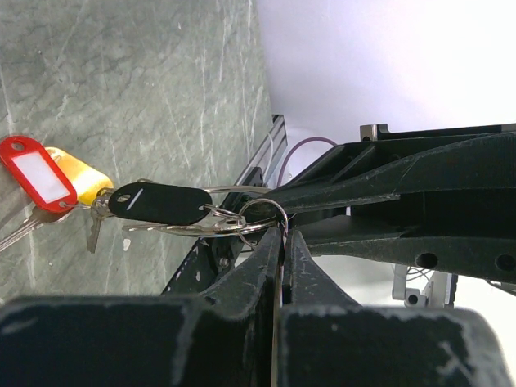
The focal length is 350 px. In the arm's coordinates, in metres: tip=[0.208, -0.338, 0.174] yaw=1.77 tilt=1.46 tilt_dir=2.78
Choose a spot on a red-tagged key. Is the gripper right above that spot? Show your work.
Red-tagged key: at (25, 159)
Spot straight below the gripper: (184, 232)
Error right in the picture ≈ 0.006 m (as if seen from straight overhead; perspective puts the point's pixel left of the landing spot)
Error up in the picture ≈ 0.038 m
Picture right, in the arm's axes = (cos(yaw), sin(yaw)) = (cos(1.77), sin(1.77)) = (-0.198, 0.980)
Picture up, in the arm's axes = (-sin(yaw), cos(yaw)) = (-0.980, -0.198)
Move = error right × picture right + error up × picture up = 0.006 × (-0.198, 0.980) + 0.038 × (-0.980, -0.198) = (-0.038, -0.002) m
Target = tip + move = (0.208, -0.338) + (-0.038, -0.002) = (0.170, -0.340) m
Distance to move = √((-0.038)² + (-0.002)²) = 0.038 m
Lined up (within 0.02 m)? 0.038 ≥ 0.02, so no
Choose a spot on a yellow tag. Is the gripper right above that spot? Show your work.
Yellow tag: at (88, 180)
Spot straight below the gripper: (184, 232)
Error right in the picture ≈ 0.031 m (as if seen from straight overhead; perspective puts the point's pixel left of the landing spot)
Error up in the picture ≈ 0.031 m
Picture right, in the arm's axes = (cos(yaw), sin(yaw)) = (cos(1.77), sin(1.77)) = (-0.198, 0.980)
Picture up, in the arm's axes = (-sin(yaw), cos(yaw)) = (-0.980, -0.198)
Move = error right × picture right + error up × picture up = 0.031 × (-0.198, 0.980) + 0.031 × (-0.980, -0.198) = (-0.037, 0.024) m
Target = tip + move = (0.208, -0.338) + (-0.037, 0.024) = (0.171, -0.314) m
Distance to move = √((-0.037)² + 0.024²) = 0.044 m
Lined up (within 0.02 m)? 0.044 ≥ 0.02, so no
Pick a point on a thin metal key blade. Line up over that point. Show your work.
Thin metal key blade: at (42, 217)
Spot straight below the gripper: (184, 232)
Error right in the picture ≈ 0.031 m (as if seen from straight overhead; perspective puts the point's pixel left of the landing spot)
Error up in the picture ≈ 0.008 m
Picture right, in the arm's axes = (cos(yaw), sin(yaw)) = (cos(1.77), sin(1.77)) = (-0.198, 0.980)
Picture up, in the arm's axes = (-sin(yaw), cos(yaw)) = (-0.980, -0.198)
Move = error right × picture right + error up × picture up = 0.031 × (-0.198, 0.980) + 0.008 × (-0.980, -0.198) = (-0.014, 0.029) m
Target = tip + move = (0.208, -0.338) + (-0.014, 0.029) = (0.194, -0.309) m
Distance to move = √((-0.014)² + 0.029²) = 0.032 m
Lined up already (within 0.02 m)? 0.032 ≥ 0.02, so no
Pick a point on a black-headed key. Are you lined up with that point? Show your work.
Black-headed key: at (150, 202)
Spot straight below the gripper: (184, 232)
Error right in the picture ≈ 0.004 m
Error up in the picture ≈ 0.015 m
Picture right, in the arm's axes = (cos(yaw), sin(yaw)) = (cos(1.77), sin(1.77)) = (-0.198, 0.980)
Picture up, in the arm's axes = (-sin(yaw), cos(yaw)) = (-0.980, -0.198)
Move = error right × picture right + error up × picture up = 0.004 × (-0.198, 0.980) + 0.015 × (-0.980, -0.198) = (-0.015, 0.001) m
Target = tip + move = (0.208, -0.338) + (-0.015, 0.001) = (0.193, -0.337) m
Distance to move = √((-0.015)² + 0.001²) = 0.015 m
Lined up (within 0.02 m)? 0.015 < 0.02, so yes
